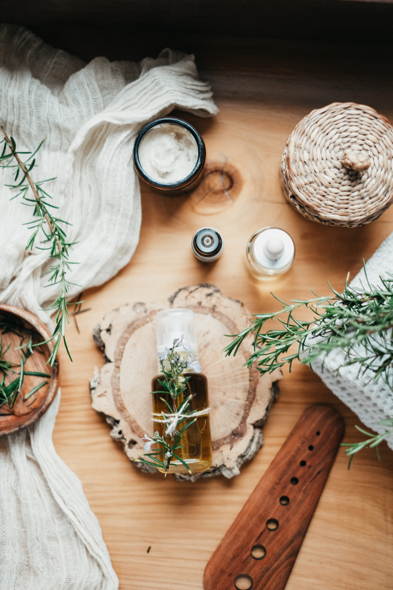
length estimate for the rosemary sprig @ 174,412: 10 centimeters.
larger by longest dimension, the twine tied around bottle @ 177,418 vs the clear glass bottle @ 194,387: The clear glass bottle.
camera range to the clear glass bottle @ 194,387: 38 centimeters.
